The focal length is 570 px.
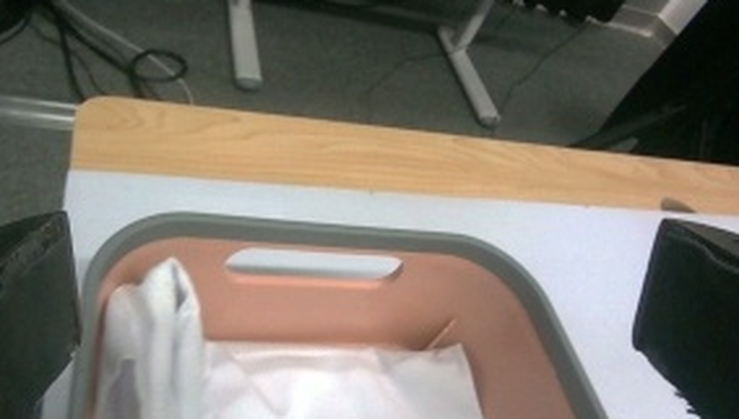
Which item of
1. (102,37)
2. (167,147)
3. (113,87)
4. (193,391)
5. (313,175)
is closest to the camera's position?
(193,391)

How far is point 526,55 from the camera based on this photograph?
2.191m

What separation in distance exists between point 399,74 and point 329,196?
1455 millimetres

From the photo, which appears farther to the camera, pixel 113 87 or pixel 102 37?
pixel 102 37

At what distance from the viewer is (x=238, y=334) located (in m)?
0.277

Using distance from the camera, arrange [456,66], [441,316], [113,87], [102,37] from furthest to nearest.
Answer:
1. [456,66]
2. [102,37]
3. [113,87]
4. [441,316]

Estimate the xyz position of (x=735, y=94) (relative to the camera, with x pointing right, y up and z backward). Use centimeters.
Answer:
(90.5, 28.6, -152.0)

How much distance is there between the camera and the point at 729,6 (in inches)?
56.30

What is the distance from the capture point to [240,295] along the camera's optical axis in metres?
0.256

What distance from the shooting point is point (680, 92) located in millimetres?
1562

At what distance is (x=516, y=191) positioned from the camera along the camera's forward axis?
0.509m

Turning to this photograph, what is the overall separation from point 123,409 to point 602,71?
2.450 meters

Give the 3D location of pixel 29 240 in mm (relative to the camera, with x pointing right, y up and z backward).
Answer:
(-45, -4, -70)

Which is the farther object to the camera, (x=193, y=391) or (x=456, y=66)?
(x=456, y=66)

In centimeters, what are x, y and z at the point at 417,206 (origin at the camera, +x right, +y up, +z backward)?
(3.3, 0.2, -41.5)

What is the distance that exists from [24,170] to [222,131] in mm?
887

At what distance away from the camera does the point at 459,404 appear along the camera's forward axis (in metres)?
0.285

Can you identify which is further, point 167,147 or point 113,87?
point 113,87

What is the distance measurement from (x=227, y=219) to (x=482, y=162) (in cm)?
33.7

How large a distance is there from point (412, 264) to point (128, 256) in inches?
5.06

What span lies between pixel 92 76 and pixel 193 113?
1053mm

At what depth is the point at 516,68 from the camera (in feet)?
6.876

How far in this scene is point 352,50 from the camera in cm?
177.8
